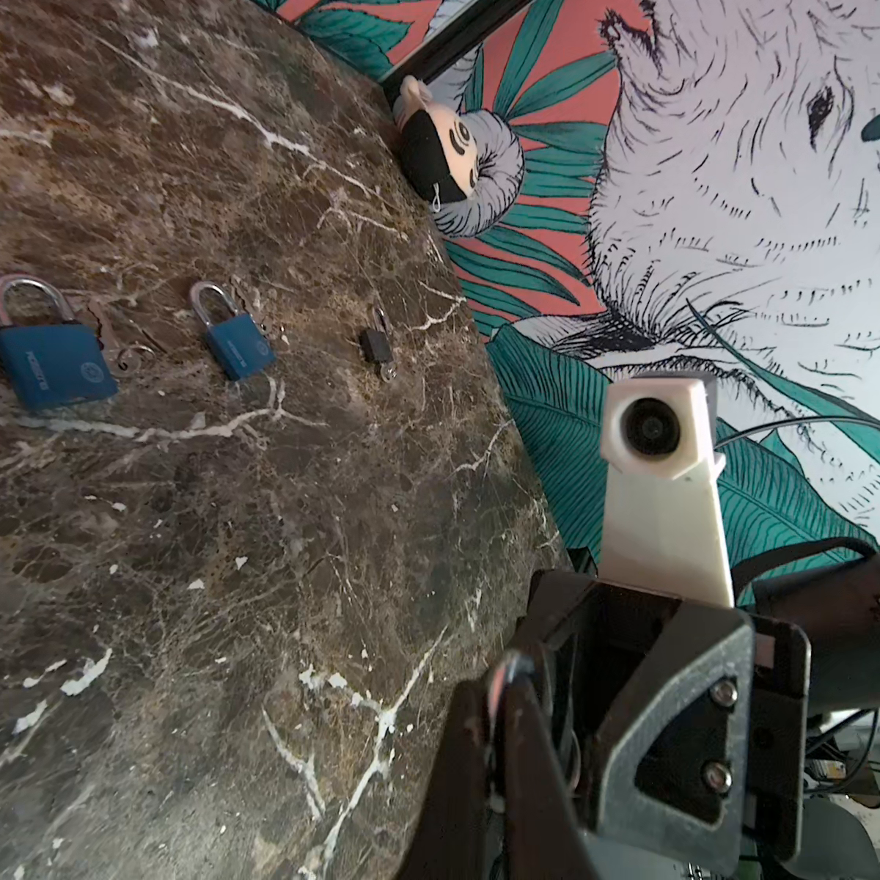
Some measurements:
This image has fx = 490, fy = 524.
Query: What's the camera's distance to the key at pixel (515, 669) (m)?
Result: around 0.094 metres
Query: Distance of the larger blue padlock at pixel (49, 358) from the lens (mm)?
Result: around 232 millimetres
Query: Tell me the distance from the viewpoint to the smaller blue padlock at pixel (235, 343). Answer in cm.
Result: around 32.6 centimetres
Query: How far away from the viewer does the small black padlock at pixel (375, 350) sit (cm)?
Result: around 46.8 centimetres
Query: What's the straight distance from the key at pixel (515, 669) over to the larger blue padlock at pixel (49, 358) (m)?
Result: around 0.266 metres
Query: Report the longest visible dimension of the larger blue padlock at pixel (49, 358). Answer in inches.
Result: around 2.6 inches
